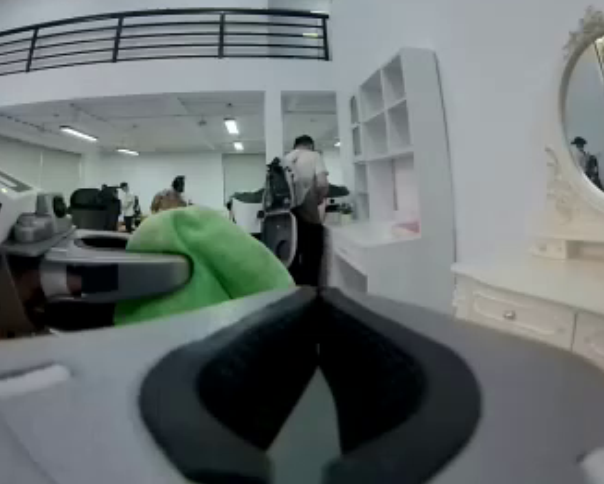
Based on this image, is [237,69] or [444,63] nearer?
[444,63]

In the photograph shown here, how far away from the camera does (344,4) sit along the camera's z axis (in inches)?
99.11

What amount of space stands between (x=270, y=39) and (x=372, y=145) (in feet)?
8.305

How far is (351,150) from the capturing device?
2.459 metres

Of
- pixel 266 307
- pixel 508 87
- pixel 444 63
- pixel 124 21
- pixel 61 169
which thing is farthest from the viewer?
pixel 61 169

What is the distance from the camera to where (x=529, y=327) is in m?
0.742

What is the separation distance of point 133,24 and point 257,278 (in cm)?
454.4

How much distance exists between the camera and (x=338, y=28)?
9.176 ft

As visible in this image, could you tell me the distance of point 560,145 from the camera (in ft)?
2.653

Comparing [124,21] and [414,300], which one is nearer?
[414,300]

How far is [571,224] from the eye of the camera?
847mm

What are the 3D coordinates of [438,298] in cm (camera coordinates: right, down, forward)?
(84.6, 39.1, 171.7)

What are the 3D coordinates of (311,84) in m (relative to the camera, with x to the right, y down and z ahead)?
(0.110, -2.129, 3.370)

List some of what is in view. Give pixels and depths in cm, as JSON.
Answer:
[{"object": "cloth", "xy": [204, 255], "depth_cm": 22.5}]

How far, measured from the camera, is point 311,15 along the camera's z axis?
126.34 inches

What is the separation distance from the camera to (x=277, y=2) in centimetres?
327.5

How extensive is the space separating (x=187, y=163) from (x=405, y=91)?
567.5 cm

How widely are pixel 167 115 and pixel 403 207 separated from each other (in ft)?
13.595
